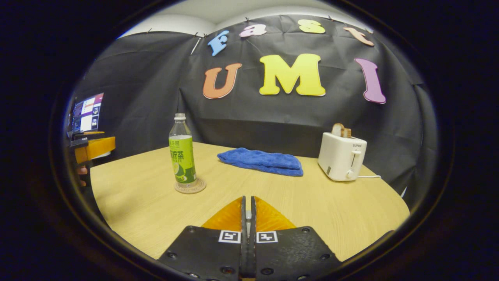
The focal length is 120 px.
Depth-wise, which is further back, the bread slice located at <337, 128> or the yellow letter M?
The yellow letter M.

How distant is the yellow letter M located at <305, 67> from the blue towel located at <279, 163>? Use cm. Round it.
59 centimetres.

